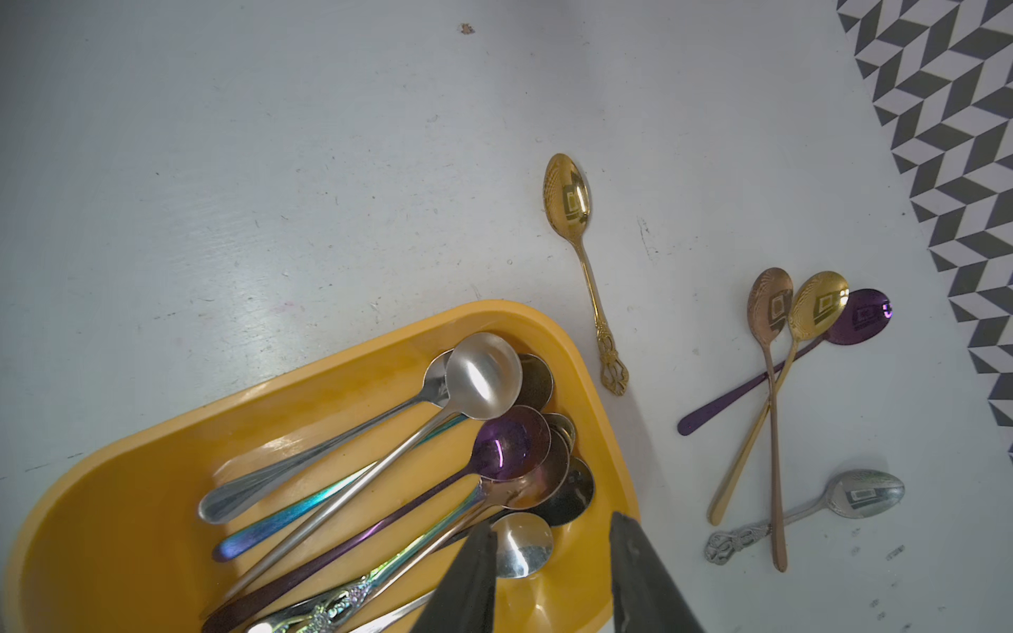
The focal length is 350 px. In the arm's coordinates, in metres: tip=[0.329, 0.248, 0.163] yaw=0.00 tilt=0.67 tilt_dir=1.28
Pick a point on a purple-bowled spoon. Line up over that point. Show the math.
Purple-bowled spoon: pixel (506, 443)
Spot straight below the gripper: (487, 458)
Error right in the image ≈ 0.011 m
Error up in the image ≈ 0.008 m
Image right, in the arm's axes = (cos(yaw), sin(yaw)) = (cos(0.00), sin(0.00)) = (1.000, 0.000)
Image up, in the arm's axes = (-sin(yaw), cos(yaw)) = (0.000, 1.000)
Move = error right × image right + error up × image up = 0.011 × (1.000, 0.000) + 0.008 × (0.000, 1.000) = (0.011, 0.008) m
Target = tip + move = (0.329, 0.248) + (0.011, 0.008) = (0.340, 0.256) m
Length of the move = √(0.011² + 0.008²) = 0.014 m
Lined up to begin with (within 0.02 m)? 0.014 < 0.02, so yes
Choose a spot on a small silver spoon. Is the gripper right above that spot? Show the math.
Small silver spoon: pixel (523, 543)
Spot straight below the gripper: (487, 458)
Error right in the image ≈ 0.024 m
Error up in the image ≈ -0.048 m
Image right, in the arm's axes = (cos(yaw), sin(yaw)) = (cos(0.00), sin(0.00)) = (1.000, 0.000)
Image up, in the arm's axes = (-sin(yaw), cos(yaw)) = (0.000, 1.000)
Move = error right × image right + error up × image up = 0.024 × (1.000, 0.000) + (-0.048) × (0.000, 1.000) = (0.024, -0.048) m
Target = tip + move = (0.329, 0.248) + (0.024, -0.048) = (0.353, 0.200) m
Length of the move = √(0.024² + (-0.048)²) = 0.054 m
Lined up (within 0.02 m)? 0.054 ≥ 0.02, so no
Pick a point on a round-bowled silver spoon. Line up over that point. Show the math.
Round-bowled silver spoon: pixel (483, 375)
Spot straight below the gripper: (487, 458)
Error right in the image ≈ -0.005 m
Error up in the image ≈ 0.044 m
Image right, in the arm's axes = (cos(yaw), sin(yaw)) = (cos(0.00), sin(0.00)) = (1.000, 0.000)
Image up, in the arm's axes = (-sin(yaw), cos(yaw)) = (0.000, 1.000)
Move = error right × image right + error up × image up = -0.005 × (1.000, 0.000) + 0.044 × (0.000, 1.000) = (-0.005, 0.044) m
Target = tip + move = (0.329, 0.248) + (-0.005, 0.044) = (0.324, 0.292) m
Length of the move = √((-0.005)² + 0.044²) = 0.044 m
Lined up to begin with (within 0.02 m)? 0.044 ≥ 0.02, so no
